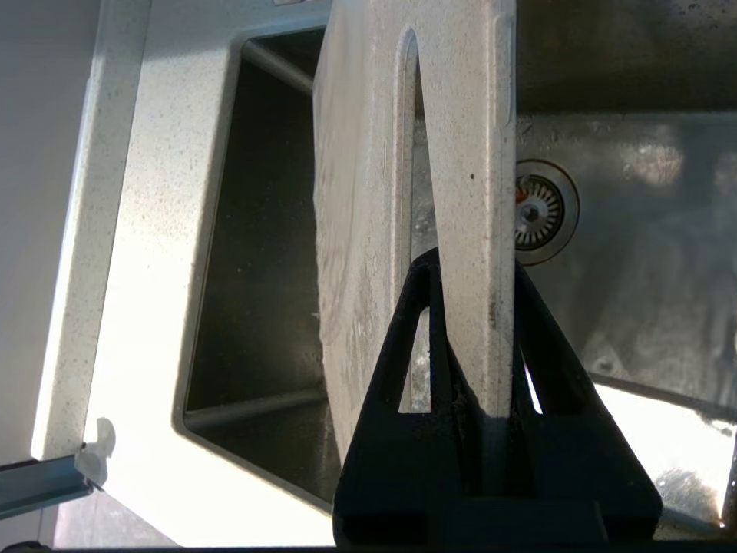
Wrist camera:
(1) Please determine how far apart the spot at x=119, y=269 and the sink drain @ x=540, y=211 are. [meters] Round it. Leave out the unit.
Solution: 0.49
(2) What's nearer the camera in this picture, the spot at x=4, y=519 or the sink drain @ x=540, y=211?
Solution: sink drain @ x=540, y=211
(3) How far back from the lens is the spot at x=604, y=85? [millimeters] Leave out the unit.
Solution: 437
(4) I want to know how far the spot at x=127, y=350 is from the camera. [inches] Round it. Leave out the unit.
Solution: 23
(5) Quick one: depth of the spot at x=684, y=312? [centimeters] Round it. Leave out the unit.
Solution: 43
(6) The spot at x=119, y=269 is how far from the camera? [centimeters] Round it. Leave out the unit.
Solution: 60
